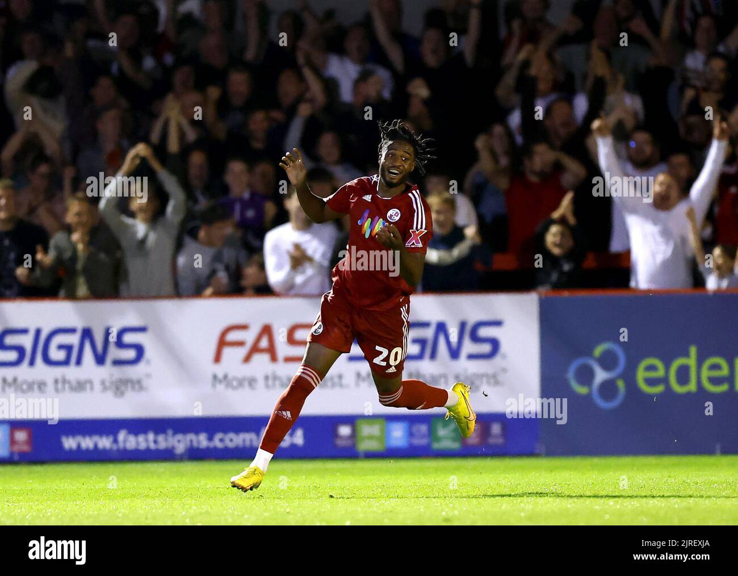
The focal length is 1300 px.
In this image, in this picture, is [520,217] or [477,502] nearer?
[477,502]

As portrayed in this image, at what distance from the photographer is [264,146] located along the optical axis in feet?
44.3

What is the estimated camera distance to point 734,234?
1277cm

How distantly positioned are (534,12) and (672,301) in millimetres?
3997

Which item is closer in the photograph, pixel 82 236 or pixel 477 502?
pixel 477 502

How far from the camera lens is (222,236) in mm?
12586

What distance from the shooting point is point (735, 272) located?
464 inches

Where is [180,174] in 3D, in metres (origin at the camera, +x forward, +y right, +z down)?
(13.33, -1.94, -1.16)

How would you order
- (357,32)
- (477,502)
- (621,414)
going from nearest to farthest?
1. (477,502)
2. (621,414)
3. (357,32)

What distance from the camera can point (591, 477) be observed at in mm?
9758

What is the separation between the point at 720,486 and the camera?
350 inches

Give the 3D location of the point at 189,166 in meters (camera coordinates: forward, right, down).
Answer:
(13.30, -1.84, -1.24)

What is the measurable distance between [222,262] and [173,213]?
2.19 ft

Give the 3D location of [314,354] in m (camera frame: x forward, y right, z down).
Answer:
(8.60, -0.36, 0.44)

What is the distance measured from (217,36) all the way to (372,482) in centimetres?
668

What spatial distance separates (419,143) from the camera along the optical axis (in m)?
8.59

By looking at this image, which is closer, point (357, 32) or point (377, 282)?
point (377, 282)

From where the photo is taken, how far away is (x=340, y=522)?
23.5 ft

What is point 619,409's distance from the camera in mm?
11500

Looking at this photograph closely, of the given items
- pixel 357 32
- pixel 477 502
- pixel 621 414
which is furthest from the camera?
pixel 357 32

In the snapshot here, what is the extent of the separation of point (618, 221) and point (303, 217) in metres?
3.17

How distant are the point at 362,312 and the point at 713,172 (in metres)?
4.78

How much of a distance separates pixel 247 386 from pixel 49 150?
4377 mm
